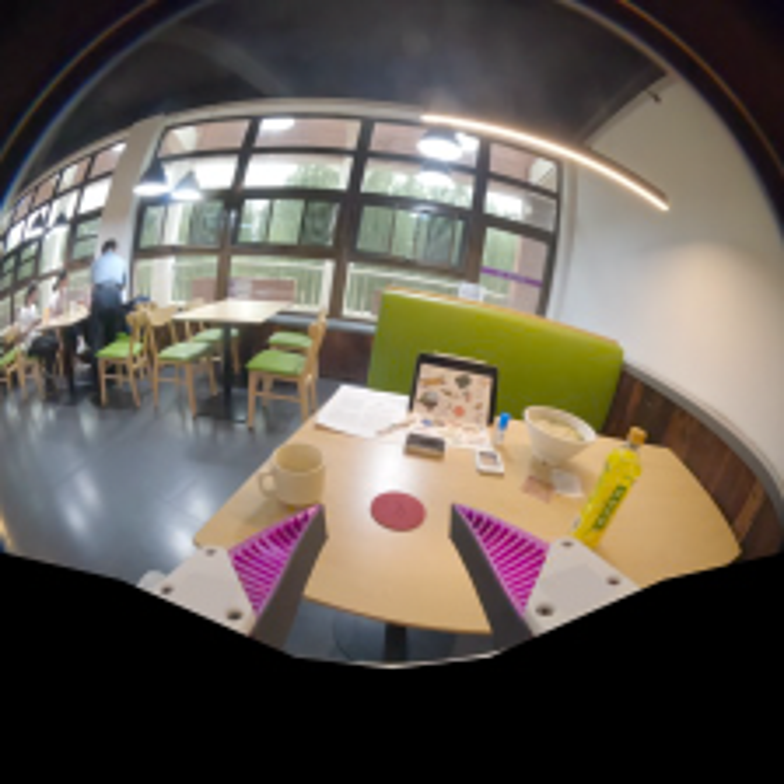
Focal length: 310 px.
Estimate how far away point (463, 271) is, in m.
2.881
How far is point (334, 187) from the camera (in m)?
2.608
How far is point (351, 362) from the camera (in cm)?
306.0
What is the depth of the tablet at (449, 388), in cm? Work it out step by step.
Actual size ≈ 24.8 cm
Edge pixels: (413, 381), (495, 397)
Size in the image = √((495 - 413)² + (397 - 381)²) = 84 px
Depth = focal length × actual size / size in the image = 310 × 24.8 / 84 = 91.5 cm
